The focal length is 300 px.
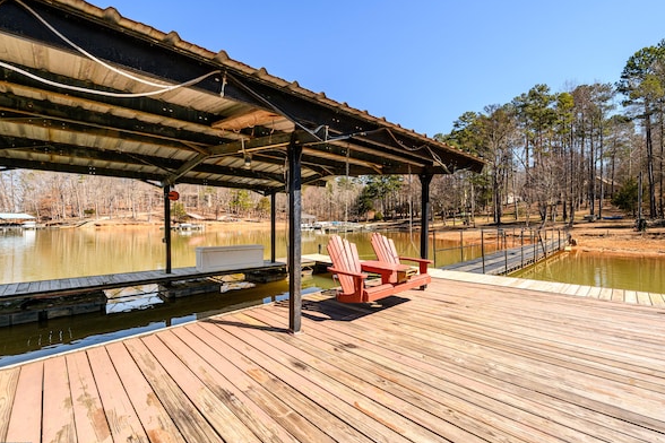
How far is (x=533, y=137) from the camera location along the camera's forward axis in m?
26.3

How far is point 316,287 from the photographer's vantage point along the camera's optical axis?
26.2 ft

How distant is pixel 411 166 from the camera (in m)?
6.05

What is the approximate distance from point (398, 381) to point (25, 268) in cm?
1366

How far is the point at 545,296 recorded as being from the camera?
470 cm

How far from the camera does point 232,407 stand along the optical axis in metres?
1.88

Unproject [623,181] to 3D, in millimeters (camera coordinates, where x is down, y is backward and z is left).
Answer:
(-3735, -29013, -27175)

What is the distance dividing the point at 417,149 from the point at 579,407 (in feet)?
12.3

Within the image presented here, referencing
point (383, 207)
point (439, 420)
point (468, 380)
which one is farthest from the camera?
point (383, 207)

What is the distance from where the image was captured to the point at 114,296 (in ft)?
23.4

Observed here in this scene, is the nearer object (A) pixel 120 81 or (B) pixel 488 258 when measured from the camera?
(A) pixel 120 81

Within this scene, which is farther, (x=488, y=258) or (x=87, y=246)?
(x=87, y=246)

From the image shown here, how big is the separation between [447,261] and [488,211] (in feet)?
90.6

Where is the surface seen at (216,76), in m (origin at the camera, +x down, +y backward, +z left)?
(-1.14, -2.32, 0.91)

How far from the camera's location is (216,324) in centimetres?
347

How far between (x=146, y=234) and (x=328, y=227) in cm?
1980

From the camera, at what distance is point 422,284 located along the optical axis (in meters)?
4.64

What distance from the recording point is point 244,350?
277cm

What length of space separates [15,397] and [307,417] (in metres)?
2.03

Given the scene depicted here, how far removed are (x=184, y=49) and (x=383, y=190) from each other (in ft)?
128

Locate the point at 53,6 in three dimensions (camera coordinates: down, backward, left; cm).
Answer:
(-116, -157, 151)

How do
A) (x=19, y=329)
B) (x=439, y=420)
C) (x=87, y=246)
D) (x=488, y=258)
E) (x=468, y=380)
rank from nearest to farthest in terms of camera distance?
(x=439, y=420) < (x=468, y=380) < (x=19, y=329) < (x=488, y=258) < (x=87, y=246)

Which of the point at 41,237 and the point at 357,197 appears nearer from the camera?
the point at 41,237
